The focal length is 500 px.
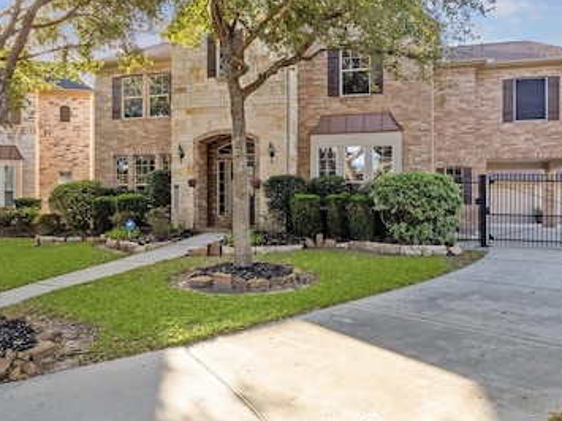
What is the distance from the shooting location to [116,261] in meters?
11.1

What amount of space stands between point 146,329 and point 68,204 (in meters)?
10.7

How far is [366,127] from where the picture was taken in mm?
15570

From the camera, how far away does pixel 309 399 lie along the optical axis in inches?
156

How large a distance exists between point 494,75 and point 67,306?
1531 cm

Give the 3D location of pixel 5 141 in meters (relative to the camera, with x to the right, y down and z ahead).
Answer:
(-11.65, -2.95, 21.42)

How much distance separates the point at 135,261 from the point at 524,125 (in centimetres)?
1336

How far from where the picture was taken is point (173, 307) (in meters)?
6.93

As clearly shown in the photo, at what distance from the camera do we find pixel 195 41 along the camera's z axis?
11630 millimetres

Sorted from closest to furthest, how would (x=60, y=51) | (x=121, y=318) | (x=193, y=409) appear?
(x=193, y=409), (x=121, y=318), (x=60, y=51)

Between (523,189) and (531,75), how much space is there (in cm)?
413

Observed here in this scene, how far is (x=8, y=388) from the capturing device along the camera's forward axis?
4.47 meters

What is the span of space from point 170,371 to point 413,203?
25.9ft

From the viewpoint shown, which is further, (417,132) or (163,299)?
(417,132)

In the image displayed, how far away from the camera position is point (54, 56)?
11759mm

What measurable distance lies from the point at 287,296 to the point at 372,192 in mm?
5291

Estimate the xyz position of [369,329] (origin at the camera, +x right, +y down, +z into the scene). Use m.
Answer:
(1.01, 1.34, 5.74)

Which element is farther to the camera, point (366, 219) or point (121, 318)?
point (366, 219)

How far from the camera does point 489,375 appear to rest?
4.31m

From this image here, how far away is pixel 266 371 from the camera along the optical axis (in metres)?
4.60

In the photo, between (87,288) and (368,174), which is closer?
(87,288)

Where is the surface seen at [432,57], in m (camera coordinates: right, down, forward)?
(3.00, -3.01, 9.61)

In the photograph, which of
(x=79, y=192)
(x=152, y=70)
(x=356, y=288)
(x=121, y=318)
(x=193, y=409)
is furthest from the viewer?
(x=152, y=70)
